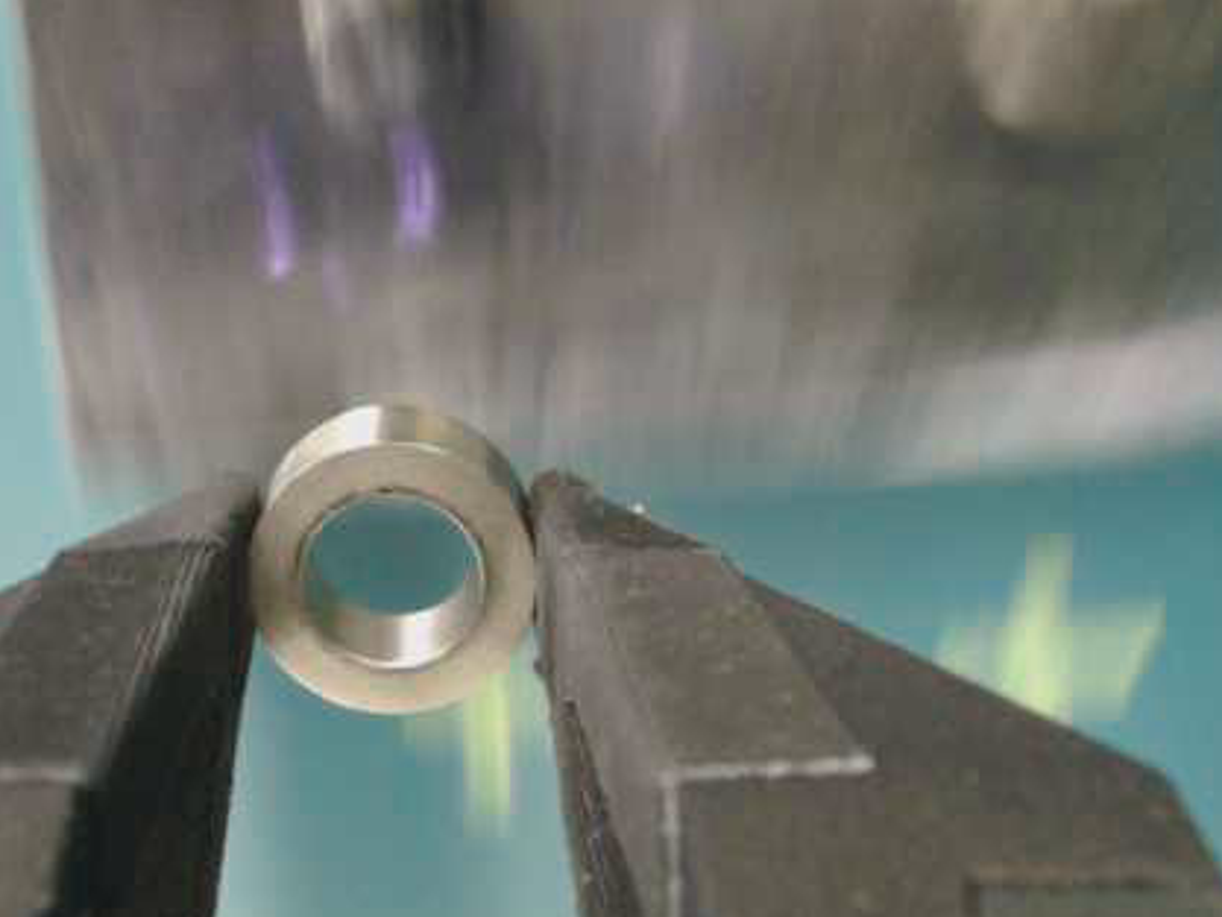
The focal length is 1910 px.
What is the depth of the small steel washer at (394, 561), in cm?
16.1
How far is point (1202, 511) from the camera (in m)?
0.246
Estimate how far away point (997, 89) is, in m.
0.211
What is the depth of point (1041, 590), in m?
0.249
